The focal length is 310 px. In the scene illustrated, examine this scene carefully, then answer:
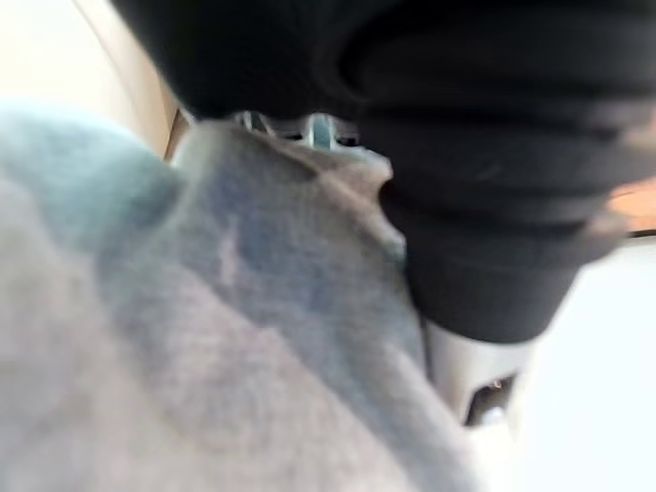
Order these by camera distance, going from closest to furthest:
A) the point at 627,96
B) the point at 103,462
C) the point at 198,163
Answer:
the point at 627,96 → the point at 103,462 → the point at 198,163

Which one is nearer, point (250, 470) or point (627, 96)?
point (627, 96)

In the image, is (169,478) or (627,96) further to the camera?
(169,478)

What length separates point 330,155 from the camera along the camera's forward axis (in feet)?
0.327

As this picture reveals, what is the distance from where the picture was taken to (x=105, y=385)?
7.4cm

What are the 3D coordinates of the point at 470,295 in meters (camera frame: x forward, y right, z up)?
(0.072, 0.031, -0.009)

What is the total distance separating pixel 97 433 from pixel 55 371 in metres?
0.018

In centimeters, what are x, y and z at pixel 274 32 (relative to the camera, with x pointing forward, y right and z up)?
(6.1, -1.2, 4.4)

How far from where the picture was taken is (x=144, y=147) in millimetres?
95

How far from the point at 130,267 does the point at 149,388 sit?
33 mm

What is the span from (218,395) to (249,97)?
0.250 feet

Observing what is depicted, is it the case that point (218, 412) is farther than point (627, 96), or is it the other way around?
point (218, 412)

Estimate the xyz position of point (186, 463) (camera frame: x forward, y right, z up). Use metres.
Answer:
(0.070, -0.034, -0.047)

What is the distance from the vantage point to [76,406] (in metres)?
0.072

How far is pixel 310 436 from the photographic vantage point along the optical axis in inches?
2.93

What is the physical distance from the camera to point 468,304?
0.073 m

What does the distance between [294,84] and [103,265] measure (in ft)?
0.226

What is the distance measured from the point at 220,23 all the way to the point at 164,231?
5.4 cm

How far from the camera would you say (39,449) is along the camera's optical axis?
0.066m

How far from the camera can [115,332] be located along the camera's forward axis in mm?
79

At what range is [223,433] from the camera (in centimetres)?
7.3

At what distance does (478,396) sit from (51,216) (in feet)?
0.413

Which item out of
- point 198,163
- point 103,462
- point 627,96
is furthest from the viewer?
point 198,163
